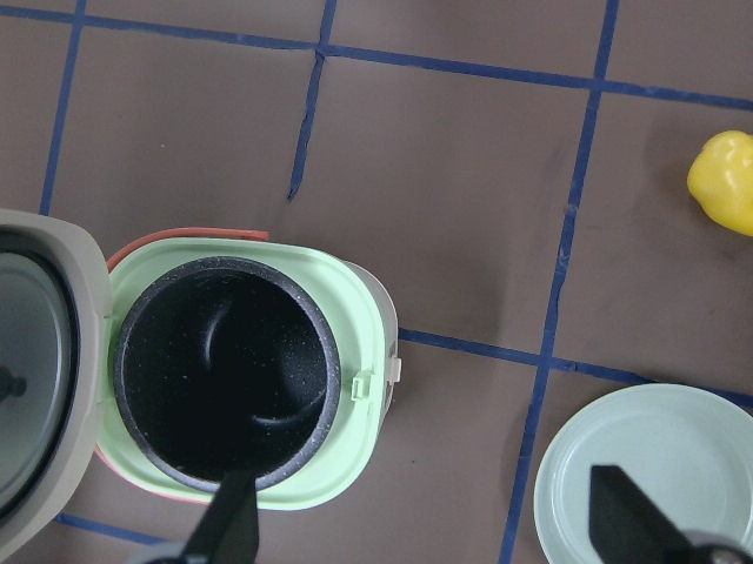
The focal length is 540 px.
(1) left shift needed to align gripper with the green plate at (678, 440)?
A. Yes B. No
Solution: B
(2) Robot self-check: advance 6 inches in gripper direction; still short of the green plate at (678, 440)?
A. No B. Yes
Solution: B
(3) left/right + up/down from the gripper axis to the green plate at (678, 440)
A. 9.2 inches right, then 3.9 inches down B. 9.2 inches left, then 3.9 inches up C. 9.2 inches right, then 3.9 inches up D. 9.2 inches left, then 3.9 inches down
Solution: A
